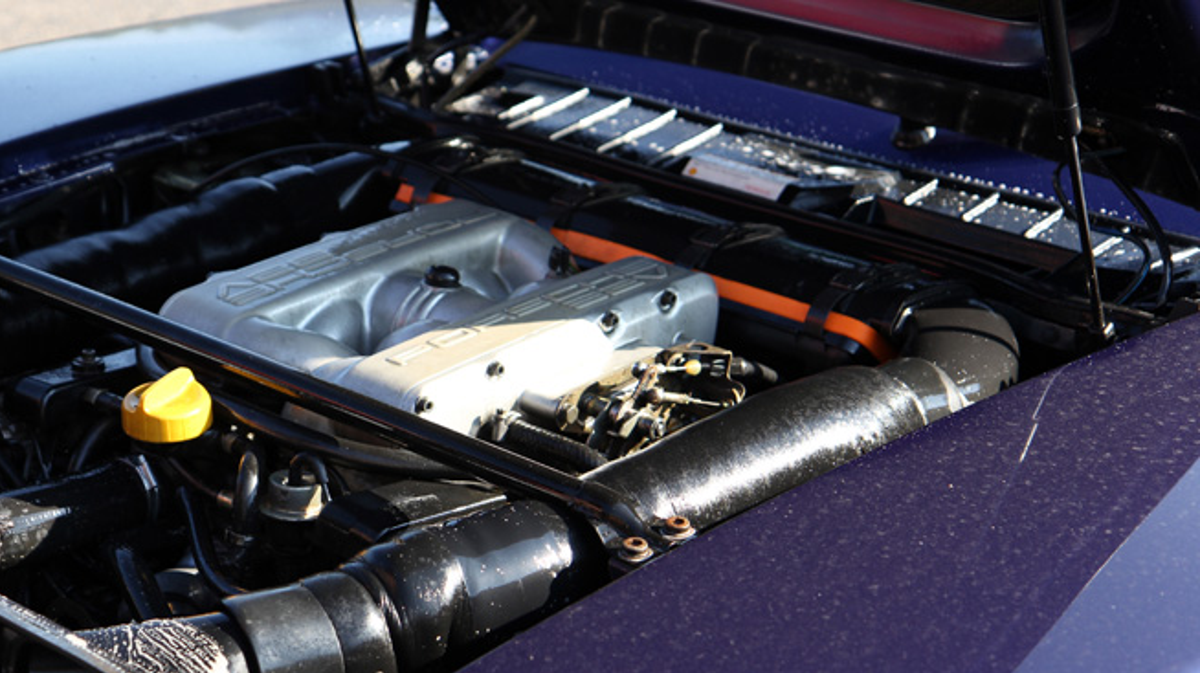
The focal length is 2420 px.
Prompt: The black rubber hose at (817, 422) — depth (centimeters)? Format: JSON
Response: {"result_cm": 179}

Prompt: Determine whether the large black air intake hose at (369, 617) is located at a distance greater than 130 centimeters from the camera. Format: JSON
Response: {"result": true}

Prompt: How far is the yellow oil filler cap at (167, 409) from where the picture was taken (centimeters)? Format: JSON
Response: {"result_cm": 178}

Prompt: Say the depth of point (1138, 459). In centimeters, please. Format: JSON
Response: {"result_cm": 160}

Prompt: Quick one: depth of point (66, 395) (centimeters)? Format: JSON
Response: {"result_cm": 200}

